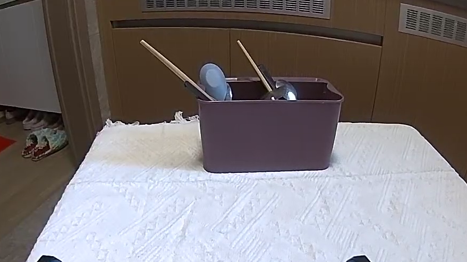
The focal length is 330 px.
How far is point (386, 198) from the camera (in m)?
0.38
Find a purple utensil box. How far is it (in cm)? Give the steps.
Location: (251, 133)
Edge pixels: (199, 126), (336, 124)
Apparent span = √((336 - 199)² + (126 - 124)²) = 137 px
True span ≈ 17.9 cm
Distance = focal length · true span / apparent span = 330 · 17.9 / 137 = 43.1 cm
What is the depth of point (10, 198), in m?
1.24
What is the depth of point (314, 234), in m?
0.33
